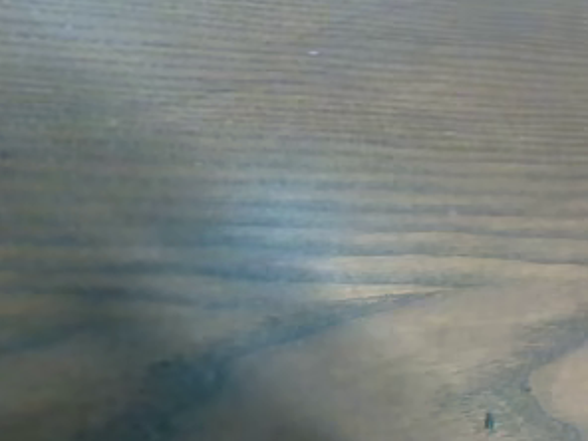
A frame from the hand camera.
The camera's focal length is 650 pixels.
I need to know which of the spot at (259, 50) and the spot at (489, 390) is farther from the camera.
the spot at (259, 50)
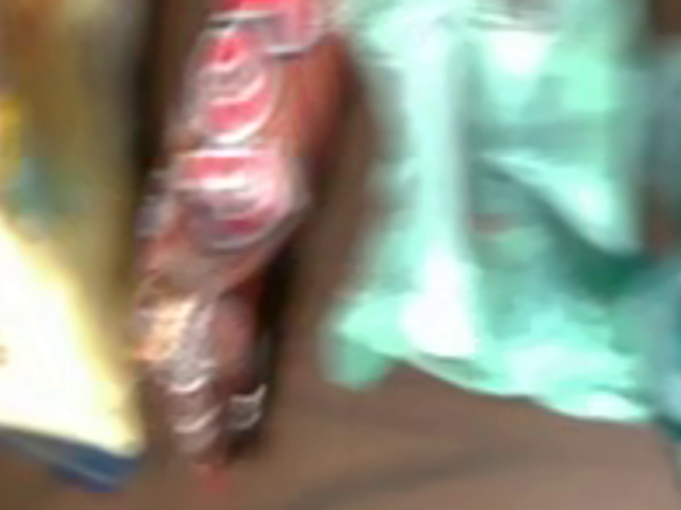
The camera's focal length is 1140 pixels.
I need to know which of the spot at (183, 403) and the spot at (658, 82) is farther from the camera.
the spot at (183, 403)
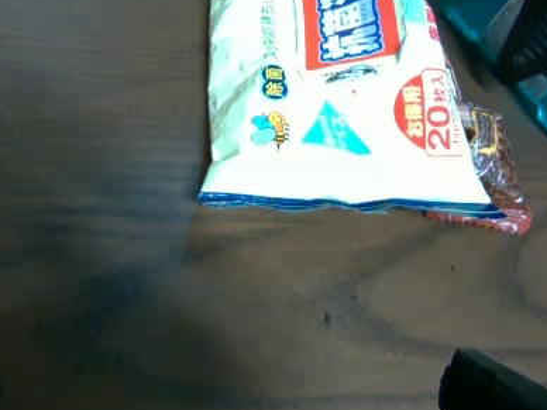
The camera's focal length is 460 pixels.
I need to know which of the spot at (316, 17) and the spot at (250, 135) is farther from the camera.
the spot at (316, 17)
